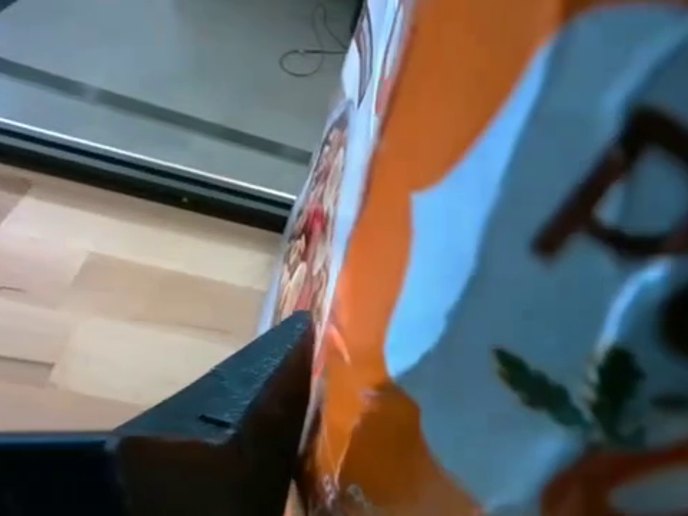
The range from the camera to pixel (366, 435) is 6.6cm.
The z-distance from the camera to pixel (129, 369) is 26.3cm.
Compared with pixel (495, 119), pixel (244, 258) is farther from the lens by 27.6cm.
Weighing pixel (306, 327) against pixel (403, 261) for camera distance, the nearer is pixel (403, 261).
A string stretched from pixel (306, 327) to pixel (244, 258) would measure 24.1cm.
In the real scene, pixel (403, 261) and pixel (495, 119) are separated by 2.2cm, point to point.
